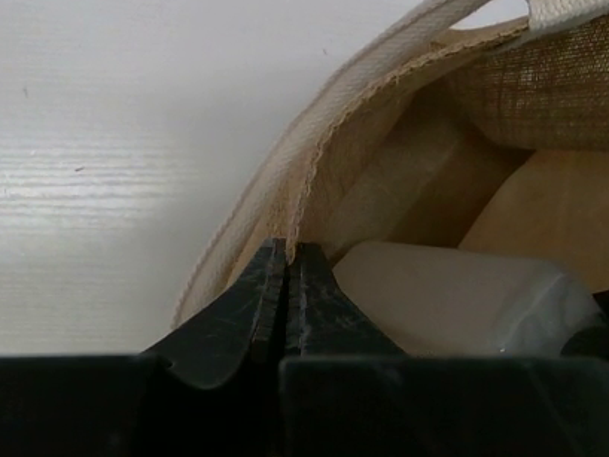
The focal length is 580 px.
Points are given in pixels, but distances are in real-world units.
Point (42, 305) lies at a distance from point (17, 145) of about 4 in.
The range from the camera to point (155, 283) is 14 in.
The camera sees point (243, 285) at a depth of 4 in.
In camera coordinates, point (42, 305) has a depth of 13 in.
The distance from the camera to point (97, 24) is 13 in.
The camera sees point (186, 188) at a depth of 14 in.
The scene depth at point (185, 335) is 3 in.
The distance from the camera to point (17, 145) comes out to 13 in.
